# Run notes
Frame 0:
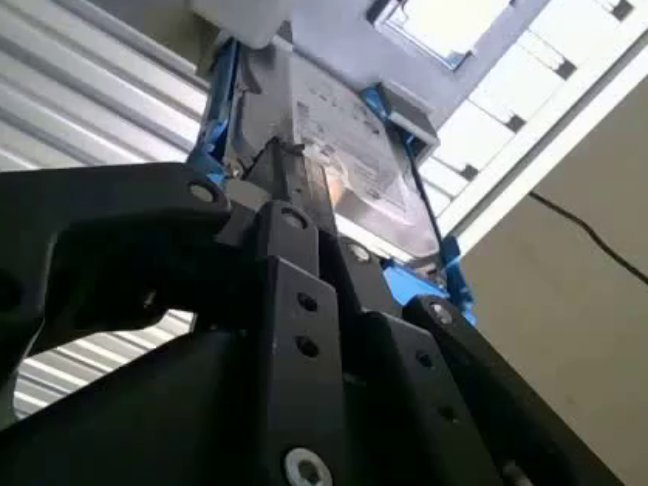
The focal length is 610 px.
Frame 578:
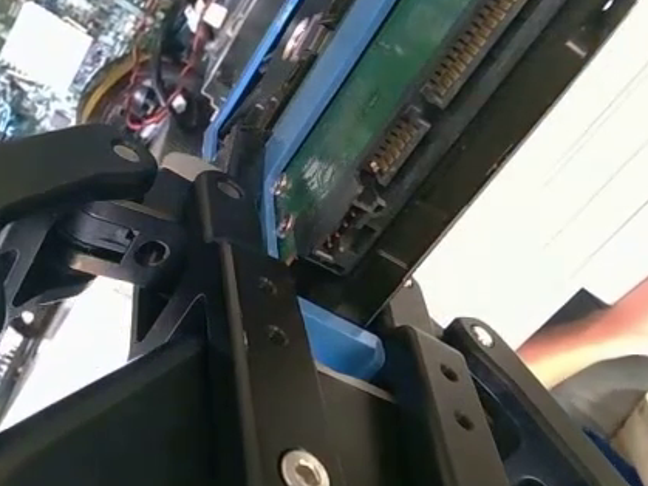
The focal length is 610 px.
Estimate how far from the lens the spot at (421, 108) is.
9.9 centimetres

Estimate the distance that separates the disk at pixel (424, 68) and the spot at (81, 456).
7.4 centimetres

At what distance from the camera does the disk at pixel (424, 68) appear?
9.8 centimetres

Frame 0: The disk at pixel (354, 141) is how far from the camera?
26.9 centimetres

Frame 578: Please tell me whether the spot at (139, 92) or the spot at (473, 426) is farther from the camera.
the spot at (139, 92)

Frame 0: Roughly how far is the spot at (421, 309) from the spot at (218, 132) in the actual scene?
11.1 centimetres

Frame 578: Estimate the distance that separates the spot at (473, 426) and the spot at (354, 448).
1.8 centimetres

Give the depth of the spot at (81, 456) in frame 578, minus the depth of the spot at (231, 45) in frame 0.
-21.0 centimetres

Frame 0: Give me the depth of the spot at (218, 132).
19.8 centimetres

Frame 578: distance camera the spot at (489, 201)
49.0 centimetres

